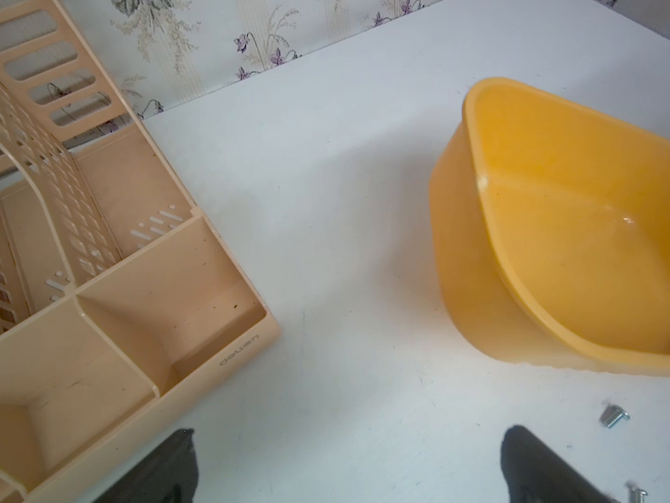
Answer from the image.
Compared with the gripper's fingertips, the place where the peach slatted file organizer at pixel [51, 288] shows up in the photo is higher.
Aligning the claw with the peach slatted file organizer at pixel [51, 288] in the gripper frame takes 27.0 cm to the left and 5.9 cm down.
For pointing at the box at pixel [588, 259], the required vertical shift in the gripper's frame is down.
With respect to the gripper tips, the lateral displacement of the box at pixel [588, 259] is 20.7 cm to the right.
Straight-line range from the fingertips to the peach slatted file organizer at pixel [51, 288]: 33.0 cm.
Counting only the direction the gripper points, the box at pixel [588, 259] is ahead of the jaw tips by 18.5 cm.
